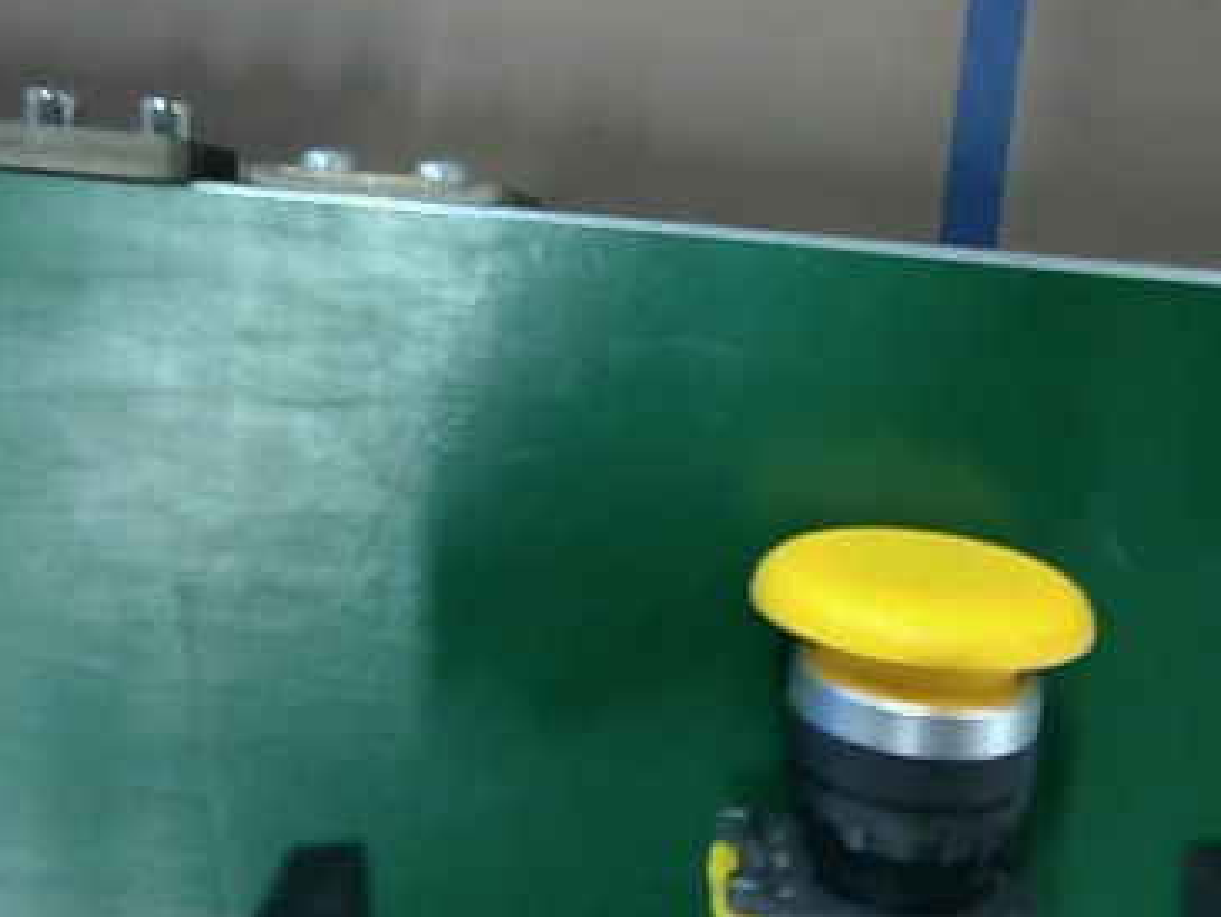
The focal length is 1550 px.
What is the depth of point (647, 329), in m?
0.20
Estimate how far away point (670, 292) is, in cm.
19.8
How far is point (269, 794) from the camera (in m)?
0.20
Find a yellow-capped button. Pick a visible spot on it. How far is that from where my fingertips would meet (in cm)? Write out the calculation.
Where the fingertips would meet: pixel (791, 894), depth: about 16.0 cm
Yellow-capped button: pixel (934, 600), depth: about 18.9 cm
Forward = object depth - fingertip depth = 18.9 - 16.0 = 2.9 cm
Right of the fingertips: about 2.0 cm
Down from the fingertips: about -2.5 cm
Straight-line distance = sqrt(forward^2 + right^2 + down^2) = sqrt(2.9^2 + 2.0^2 + (-2.5)^2) = 4.3 cm
